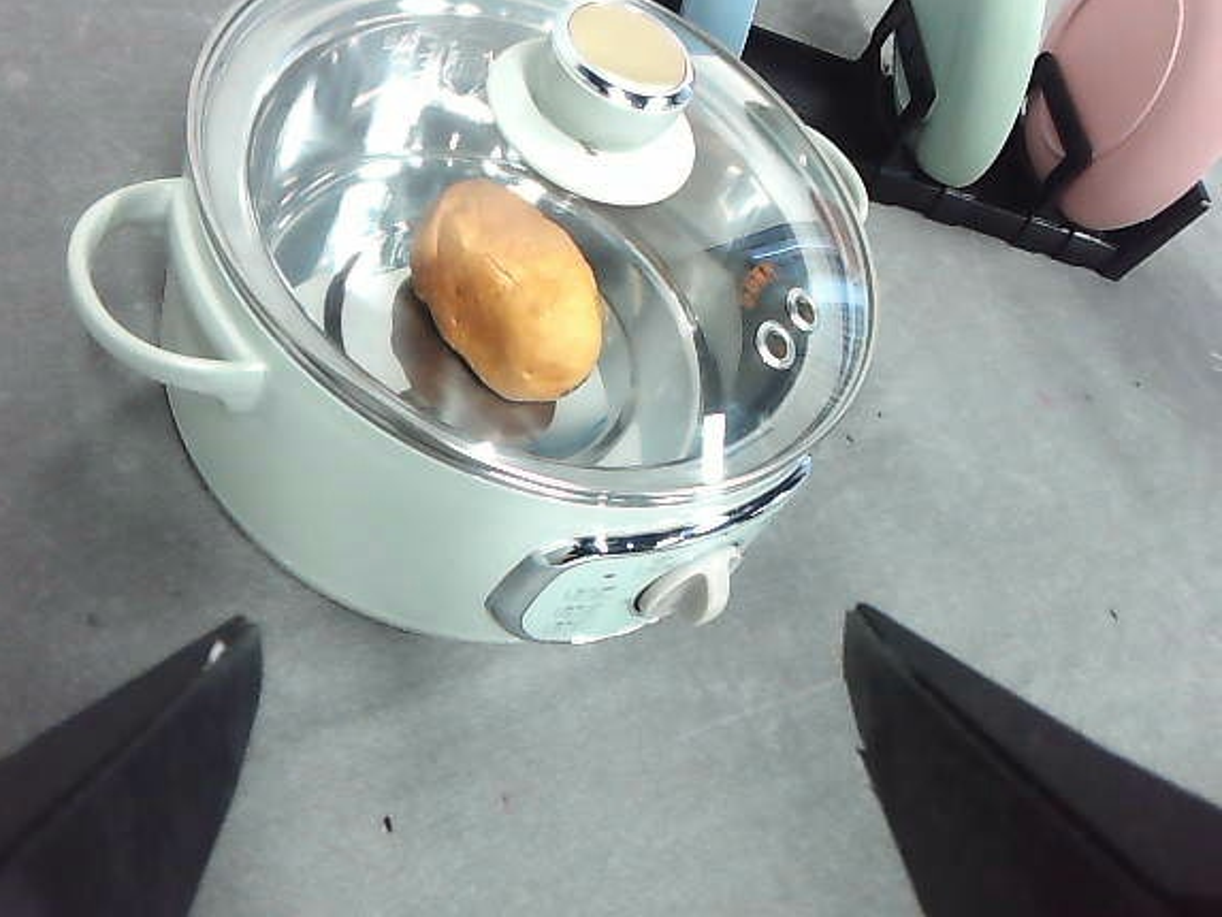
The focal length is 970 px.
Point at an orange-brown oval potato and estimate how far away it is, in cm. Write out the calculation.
Position in the image: (504, 282)
Edges: (433, 208), (586, 374)
Size in the image = √((586 − 433)² + (374 − 208)²) = 226 px
Real size ≈ 8.6 cm
Distance = focal length × real size / size in the image = 970 × 8.6 / 226 = 36.9 cm
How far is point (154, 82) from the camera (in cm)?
48.0
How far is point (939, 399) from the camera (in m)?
0.56
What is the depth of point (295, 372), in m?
0.27
